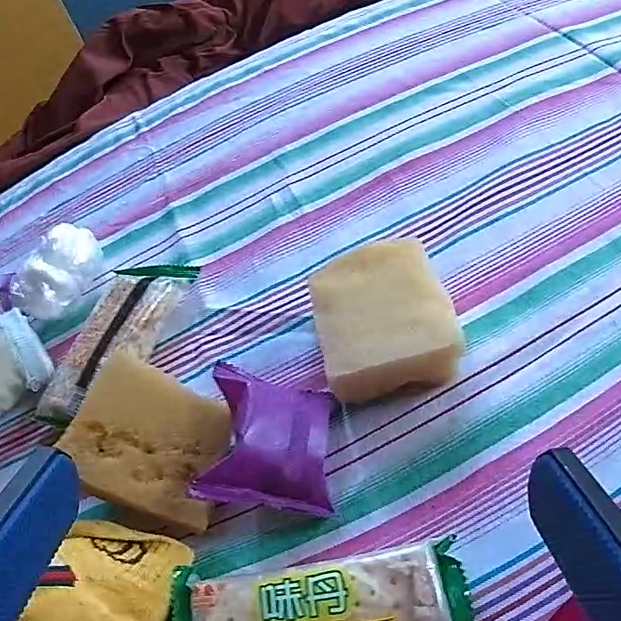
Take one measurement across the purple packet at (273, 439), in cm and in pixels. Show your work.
Real span ~ 4.6 cm
Edge pixels: (260, 503), (284, 387)
Span in pixels = sqrt((284 - 260)**2 + (503 - 387)**2) = 118 px
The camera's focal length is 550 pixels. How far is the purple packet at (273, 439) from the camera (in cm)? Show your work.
Depth = focal length * real span / span in pixels = 550 * 4.6 / 118 = 21.4 cm
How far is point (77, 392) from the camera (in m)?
0.251
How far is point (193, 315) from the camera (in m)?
0.292
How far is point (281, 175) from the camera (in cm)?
34.4
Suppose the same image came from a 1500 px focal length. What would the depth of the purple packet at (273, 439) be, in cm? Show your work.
Depth = focal length * real span / span in pixels = 1500 * 4.6 / 118 = 58.5 cm
